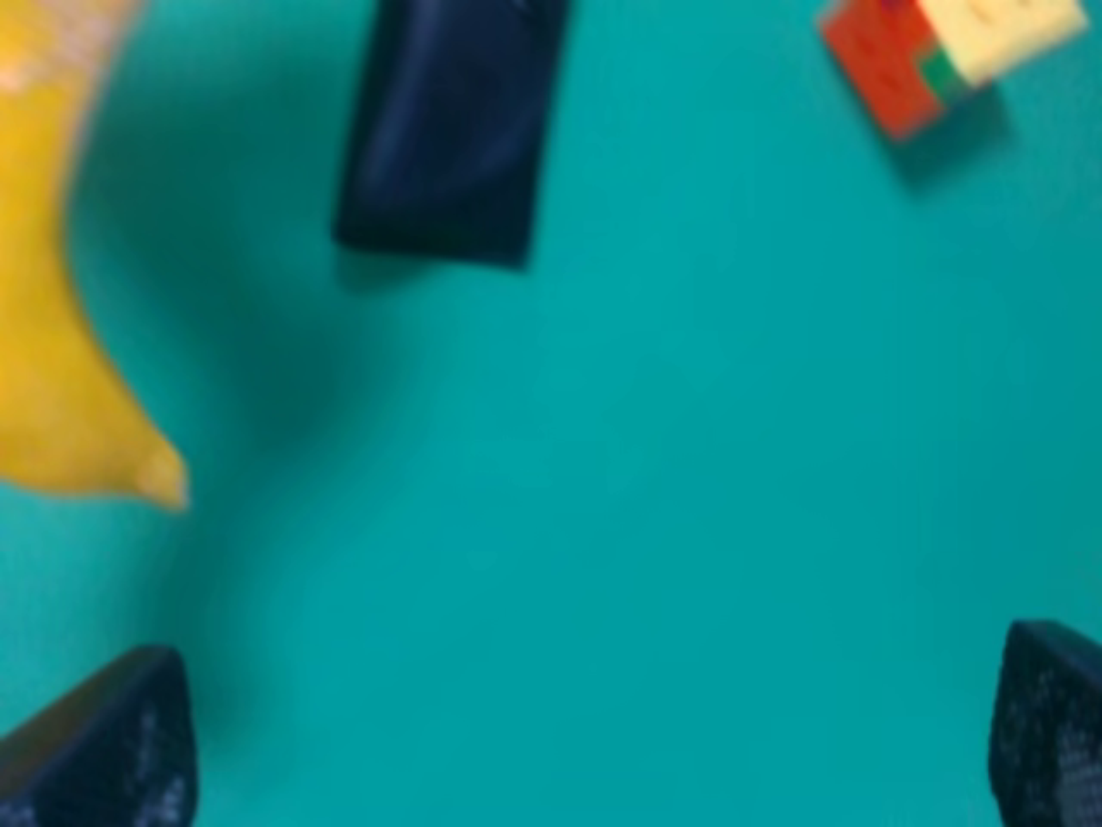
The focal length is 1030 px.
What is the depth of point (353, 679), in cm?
35.0
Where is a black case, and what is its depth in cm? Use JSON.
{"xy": [451, 130], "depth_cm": 33.7}
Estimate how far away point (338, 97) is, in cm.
36.7
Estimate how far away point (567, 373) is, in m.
0.377
